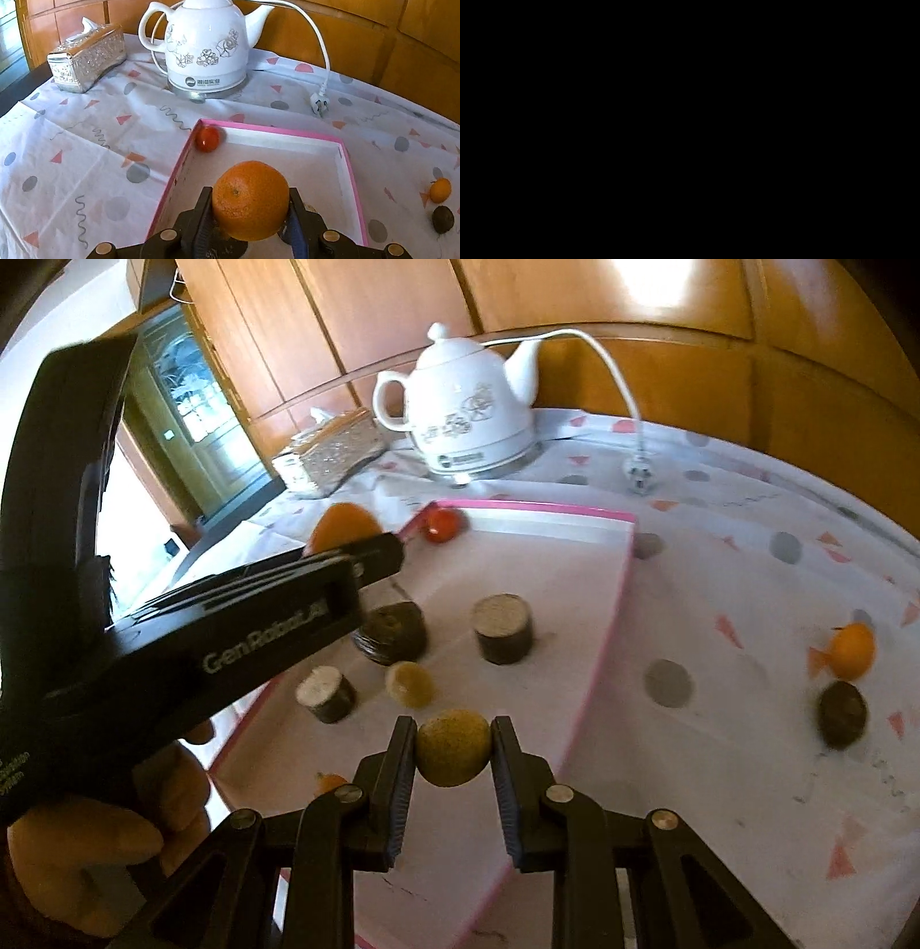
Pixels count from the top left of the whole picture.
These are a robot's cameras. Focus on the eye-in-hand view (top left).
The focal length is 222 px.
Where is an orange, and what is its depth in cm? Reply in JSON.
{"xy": [251, 201], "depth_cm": 9.5}
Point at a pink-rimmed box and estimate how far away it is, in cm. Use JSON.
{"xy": [317, 170], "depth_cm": 25.7}
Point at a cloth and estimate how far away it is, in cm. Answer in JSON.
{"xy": [71, 171], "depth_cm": 21.8}
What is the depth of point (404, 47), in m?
0.356
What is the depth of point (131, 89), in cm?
35.5
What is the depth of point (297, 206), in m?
0.099
